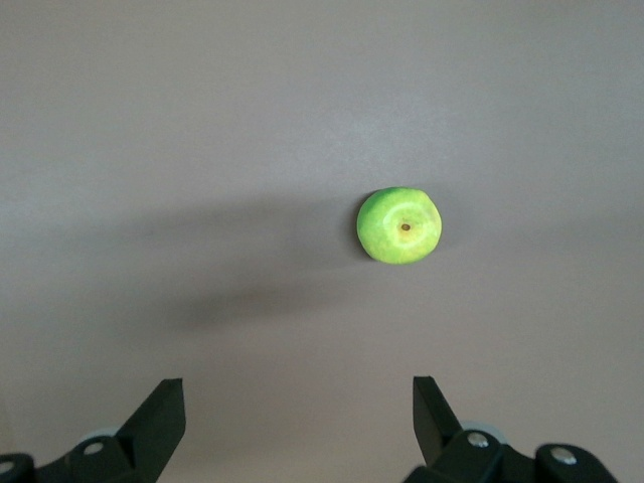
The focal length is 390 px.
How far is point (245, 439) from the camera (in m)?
0.463
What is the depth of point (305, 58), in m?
0.402
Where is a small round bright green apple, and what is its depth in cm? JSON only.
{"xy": [398, 223], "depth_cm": 37.1}
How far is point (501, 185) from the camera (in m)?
0.432
